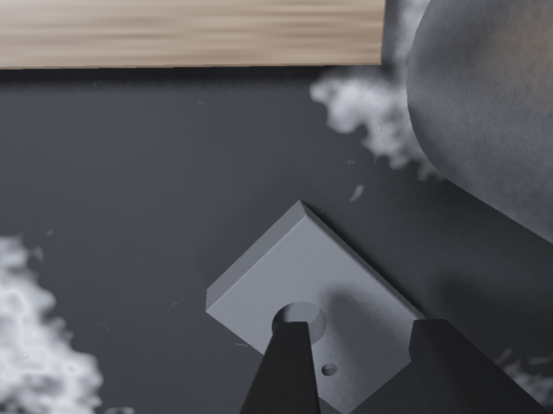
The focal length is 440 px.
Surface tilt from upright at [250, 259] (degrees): 0
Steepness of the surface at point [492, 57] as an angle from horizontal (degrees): 90
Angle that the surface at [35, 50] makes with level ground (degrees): 0
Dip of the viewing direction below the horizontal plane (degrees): 69
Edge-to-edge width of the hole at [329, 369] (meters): 0.005
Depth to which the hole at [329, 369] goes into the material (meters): 0.003
